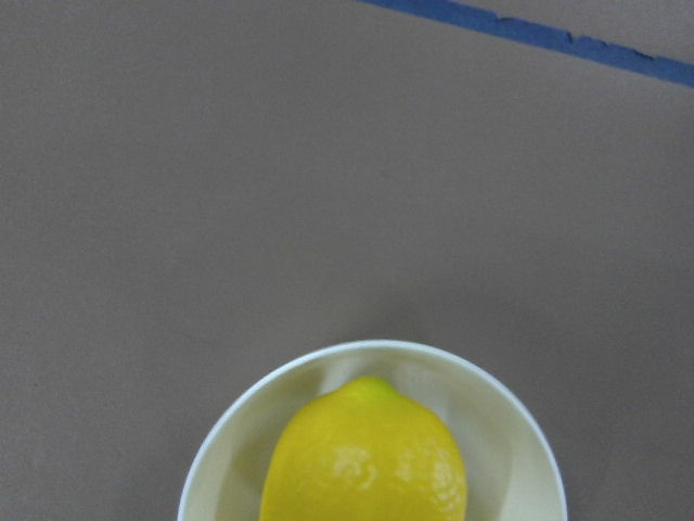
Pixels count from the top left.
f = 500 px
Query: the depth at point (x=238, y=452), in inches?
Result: 7.0in.
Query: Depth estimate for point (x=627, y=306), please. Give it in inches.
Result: 8.3in.
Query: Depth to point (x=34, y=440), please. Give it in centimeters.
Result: 19.9cm.
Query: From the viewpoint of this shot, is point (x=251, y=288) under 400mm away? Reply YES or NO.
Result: YES.
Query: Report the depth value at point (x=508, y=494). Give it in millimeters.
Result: 183mm.
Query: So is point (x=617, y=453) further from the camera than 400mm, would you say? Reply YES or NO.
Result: NO.
